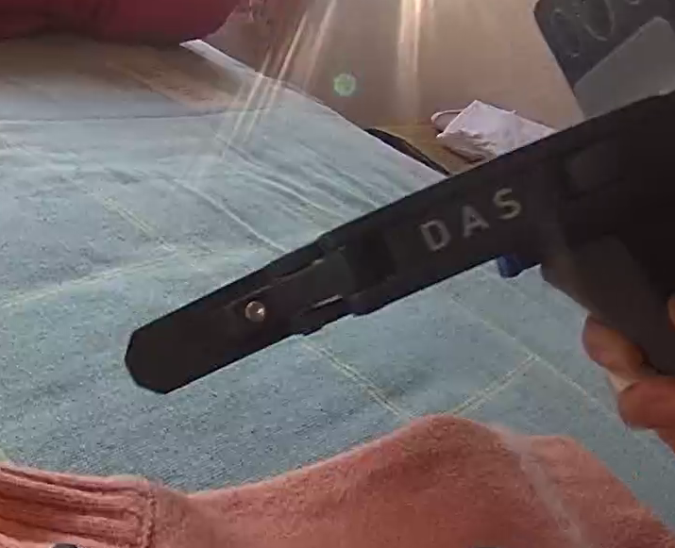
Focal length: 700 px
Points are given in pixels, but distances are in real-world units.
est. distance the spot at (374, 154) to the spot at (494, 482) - 20 inches
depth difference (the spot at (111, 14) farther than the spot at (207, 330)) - 22 inches
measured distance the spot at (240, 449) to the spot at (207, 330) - 5 inches
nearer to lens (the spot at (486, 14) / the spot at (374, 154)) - The spot at (374, 154)
